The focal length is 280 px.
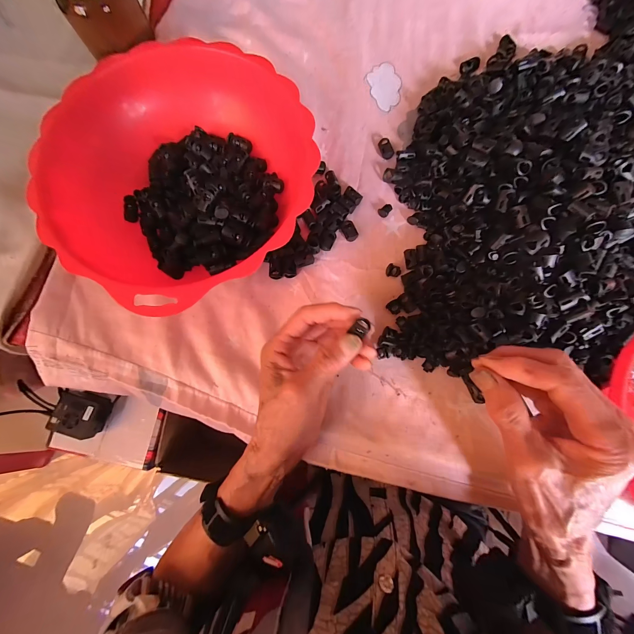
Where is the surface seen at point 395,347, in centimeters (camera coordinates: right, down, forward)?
(7.6, 2.9, 26.9)

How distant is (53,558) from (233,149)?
5.232 ft

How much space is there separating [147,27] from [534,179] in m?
0.453

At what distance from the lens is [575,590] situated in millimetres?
193

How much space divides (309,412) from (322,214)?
0.664ft

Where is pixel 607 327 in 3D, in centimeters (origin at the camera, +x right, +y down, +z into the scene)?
(25.8, 0.9, 24.7)

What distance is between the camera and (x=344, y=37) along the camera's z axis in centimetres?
34.8

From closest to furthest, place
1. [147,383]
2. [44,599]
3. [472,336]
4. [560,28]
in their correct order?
[472,336], [147,383], [560,28], [44,599]

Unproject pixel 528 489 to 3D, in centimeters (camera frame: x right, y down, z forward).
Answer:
(13.1, 10.7, 17.3)

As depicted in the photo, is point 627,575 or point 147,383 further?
point 627,575

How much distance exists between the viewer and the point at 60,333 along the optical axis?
0.924 feet

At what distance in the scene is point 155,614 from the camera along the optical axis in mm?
229

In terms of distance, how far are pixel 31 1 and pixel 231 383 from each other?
579 mm

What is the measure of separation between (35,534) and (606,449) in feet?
5.318

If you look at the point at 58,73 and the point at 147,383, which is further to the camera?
the point at 58,73

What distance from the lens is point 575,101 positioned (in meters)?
0.277

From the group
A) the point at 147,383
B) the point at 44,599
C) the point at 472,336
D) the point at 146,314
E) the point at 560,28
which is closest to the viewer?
the point at 146,314

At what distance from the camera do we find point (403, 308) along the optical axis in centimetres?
27.7

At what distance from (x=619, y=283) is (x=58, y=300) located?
1.741 ft

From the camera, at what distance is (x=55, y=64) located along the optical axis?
1.202ft

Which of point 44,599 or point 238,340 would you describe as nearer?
point 238,340

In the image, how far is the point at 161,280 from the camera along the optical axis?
26.1 centimetres

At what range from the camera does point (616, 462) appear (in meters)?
0.151
